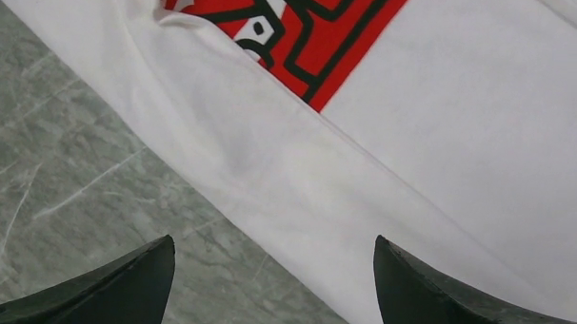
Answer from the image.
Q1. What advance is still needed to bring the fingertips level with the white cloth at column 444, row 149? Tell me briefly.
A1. 9.5 cm.

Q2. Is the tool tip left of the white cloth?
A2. Yes

